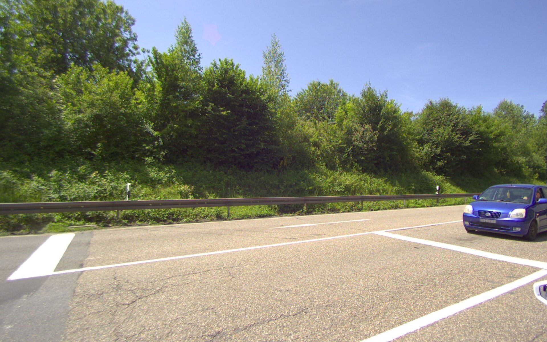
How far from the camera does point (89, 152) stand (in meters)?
13.2

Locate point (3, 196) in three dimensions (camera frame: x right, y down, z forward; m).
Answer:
(-8.86, 0.73, 9.13)

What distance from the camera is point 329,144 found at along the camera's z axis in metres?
19.5

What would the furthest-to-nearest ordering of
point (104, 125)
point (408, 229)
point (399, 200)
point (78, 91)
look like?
point (399, 200) → point (78, 91) → point (104, 125) → point (408, 229)

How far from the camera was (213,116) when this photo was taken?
14.3 metres

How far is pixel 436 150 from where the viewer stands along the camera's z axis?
26.2 meters

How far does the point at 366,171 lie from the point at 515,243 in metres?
14.9

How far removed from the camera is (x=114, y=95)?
12245 mm

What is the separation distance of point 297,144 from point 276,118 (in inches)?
165

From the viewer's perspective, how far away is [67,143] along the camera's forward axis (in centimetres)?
1210

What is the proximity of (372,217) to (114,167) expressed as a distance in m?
11.2

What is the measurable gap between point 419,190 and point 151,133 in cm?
1940

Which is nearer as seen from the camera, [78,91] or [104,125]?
[104,125]

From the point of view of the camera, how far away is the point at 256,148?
51.7 feet

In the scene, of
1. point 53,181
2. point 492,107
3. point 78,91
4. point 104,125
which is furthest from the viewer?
point 492,107

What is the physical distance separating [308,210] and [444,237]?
7.63 meters

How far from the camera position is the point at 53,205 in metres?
8.52

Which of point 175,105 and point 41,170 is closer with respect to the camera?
point 41,170

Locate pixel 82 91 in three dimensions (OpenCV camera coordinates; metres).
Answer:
(-8.58, -3.50, 12.47)

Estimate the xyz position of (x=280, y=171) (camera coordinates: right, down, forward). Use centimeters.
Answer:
(28, -7, 1624)

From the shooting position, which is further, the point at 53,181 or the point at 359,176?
the point at 359,176

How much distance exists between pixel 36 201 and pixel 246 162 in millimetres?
10148

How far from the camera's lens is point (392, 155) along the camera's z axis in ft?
74.0
